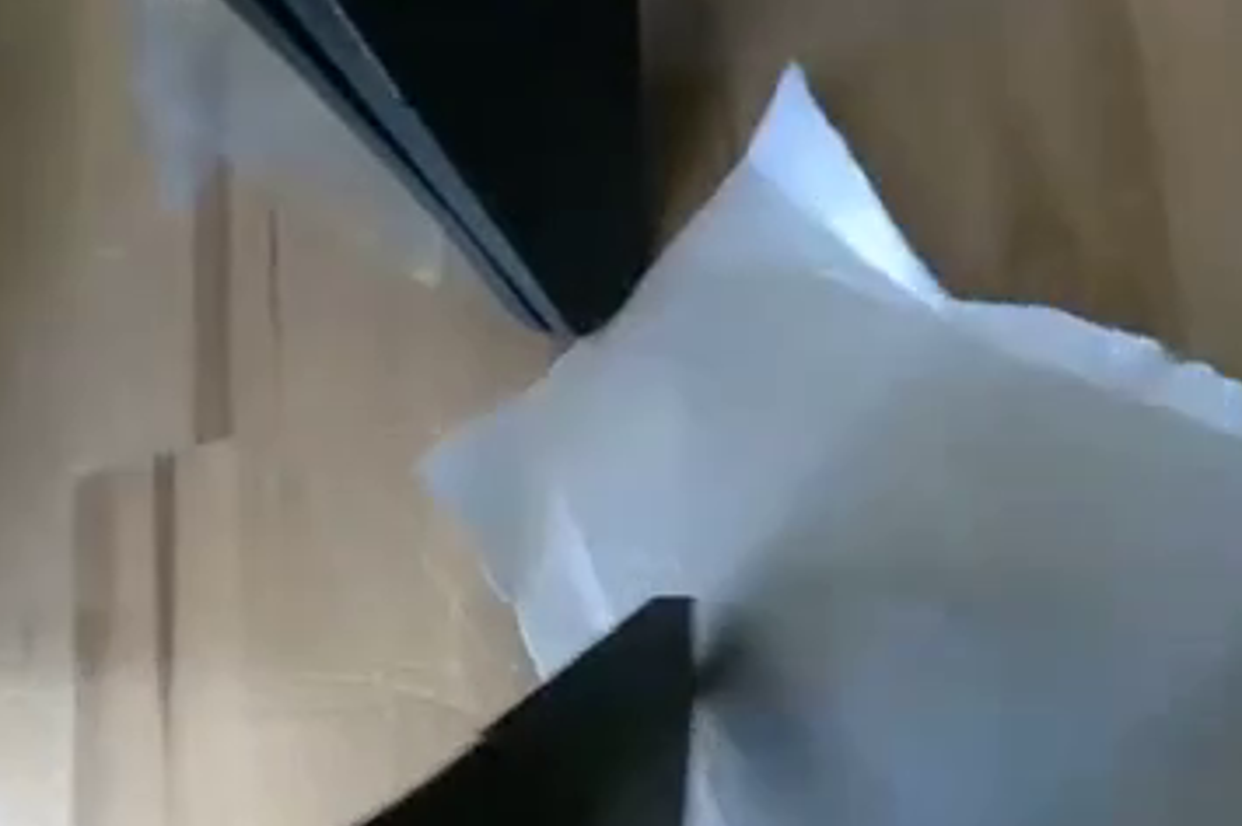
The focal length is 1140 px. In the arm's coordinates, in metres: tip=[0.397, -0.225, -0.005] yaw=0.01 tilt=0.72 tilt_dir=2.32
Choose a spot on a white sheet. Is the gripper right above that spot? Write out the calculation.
White sheet: at (1072, 659)
Going straight down, the gripper lands at: (833, 654)
Error right in the picture ≈ 0.025 m
Error up in the picture ≈ 0.000 m
Picture right, in the arm's axes = (cos(yaw), sin(yaw)) = (cos(0.01), sin(0.01)) = (1.000, 0.010)
Picture up, in the arm's axes = (-sin(yaw), cos(yaw)) = (-0.010, 1.000)
Move = error right × picture right + error up × picture up = 0.025 × (1.000, 0.010) + 0.000 × (-0.010, 1.000) = (0.025, 0.000) m
Goal = tip + move = (0.397, -0.225) + (0.025, 0.000) = (0.422, -0.225) m
Length of the move = √(0.025² + 0.000²) = 0.025 m
Lined up (within 0.02 m)? 0.025 ≥ 0.02, so no
